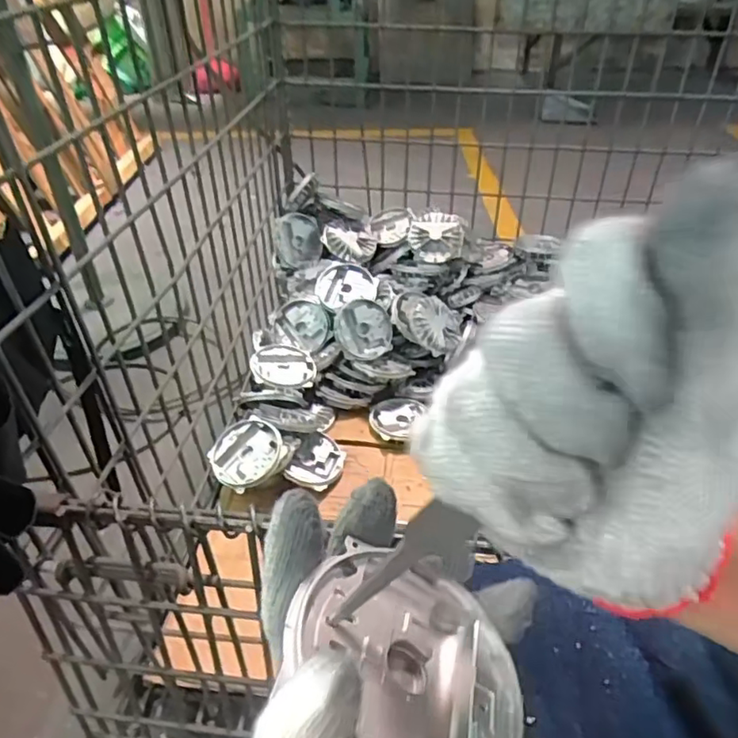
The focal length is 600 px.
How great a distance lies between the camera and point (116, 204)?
257.8 centimetres

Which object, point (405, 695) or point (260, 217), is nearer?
point (405, 695)

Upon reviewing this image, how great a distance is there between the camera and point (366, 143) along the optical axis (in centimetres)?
130.1

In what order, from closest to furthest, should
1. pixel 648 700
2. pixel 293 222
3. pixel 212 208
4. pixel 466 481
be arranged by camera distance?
pixel 466 481 → pixel 648 700 → pixel 212 208 → pixel 293 222

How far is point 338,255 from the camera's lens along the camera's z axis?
1247 mm

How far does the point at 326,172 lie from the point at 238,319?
0.502 m

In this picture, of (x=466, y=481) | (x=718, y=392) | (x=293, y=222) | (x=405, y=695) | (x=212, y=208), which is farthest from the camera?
(x=293, y=222)

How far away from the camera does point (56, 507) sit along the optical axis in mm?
466

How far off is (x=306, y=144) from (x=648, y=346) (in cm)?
130.2

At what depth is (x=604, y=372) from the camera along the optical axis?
16.5 cm

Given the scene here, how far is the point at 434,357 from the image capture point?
1101 mm

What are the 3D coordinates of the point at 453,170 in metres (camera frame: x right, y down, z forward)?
(0.182, -0.430, 1.315)

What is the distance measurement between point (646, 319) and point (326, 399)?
3.028ft

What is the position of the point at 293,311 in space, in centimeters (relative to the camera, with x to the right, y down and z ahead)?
(-14.4, -10.9, 115.7)

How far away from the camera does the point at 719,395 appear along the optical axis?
162 millimetres

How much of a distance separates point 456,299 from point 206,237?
21.43 inches

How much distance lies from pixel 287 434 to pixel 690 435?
0.794 metres

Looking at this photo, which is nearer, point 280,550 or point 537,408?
point 537,408

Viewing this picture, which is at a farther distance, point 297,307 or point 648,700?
point 297,307

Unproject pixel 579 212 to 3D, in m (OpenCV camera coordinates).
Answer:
(0.461, -0.340, 1.317)

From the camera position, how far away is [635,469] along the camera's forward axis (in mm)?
177

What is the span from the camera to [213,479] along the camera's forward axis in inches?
35.85

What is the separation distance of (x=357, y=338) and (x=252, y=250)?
0.281 m
